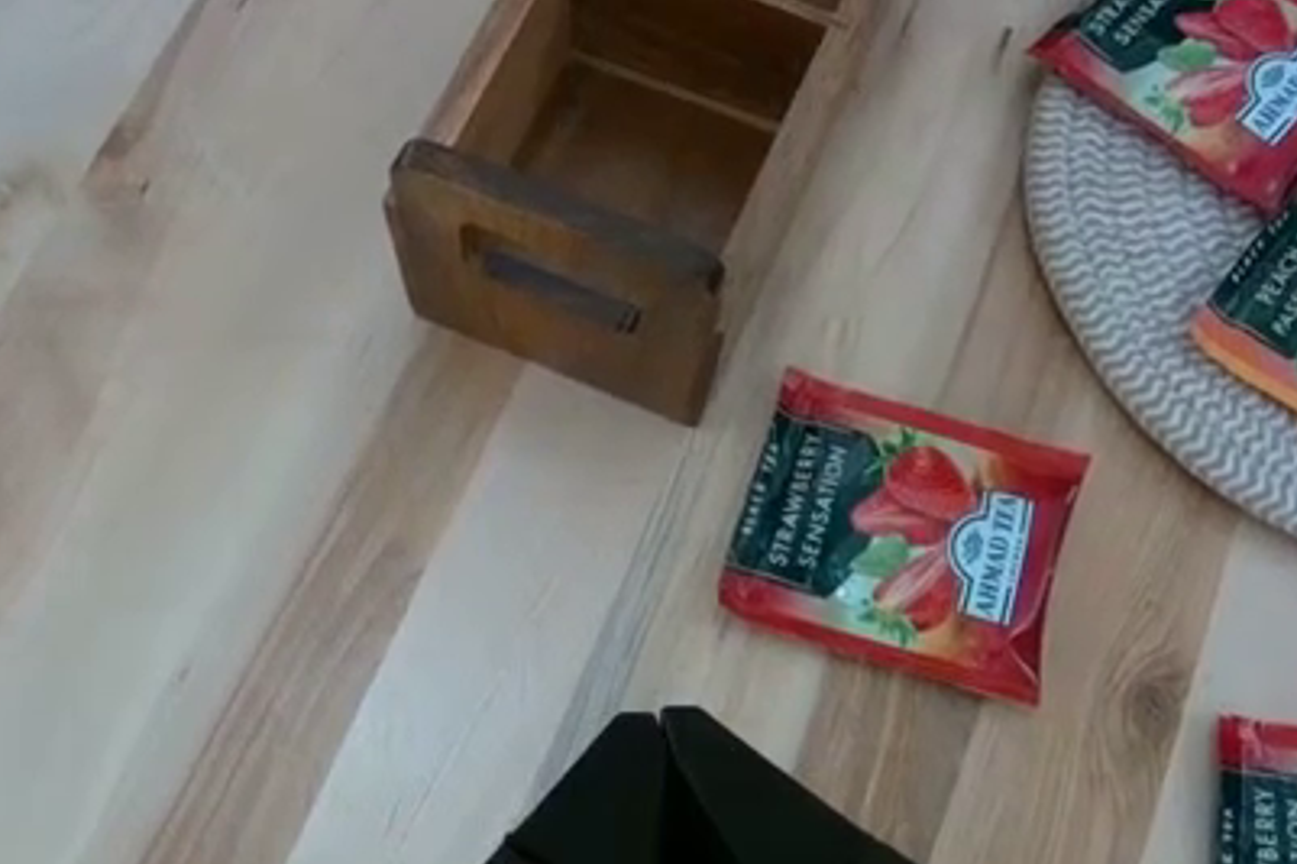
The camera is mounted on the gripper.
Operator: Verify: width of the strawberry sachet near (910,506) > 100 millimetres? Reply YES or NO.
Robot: NO.
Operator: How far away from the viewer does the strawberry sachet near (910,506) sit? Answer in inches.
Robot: 10 inches.
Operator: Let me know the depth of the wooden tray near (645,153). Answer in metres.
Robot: 0.27 metres.
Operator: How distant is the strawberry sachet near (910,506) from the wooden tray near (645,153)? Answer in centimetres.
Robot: 11 centimetres.
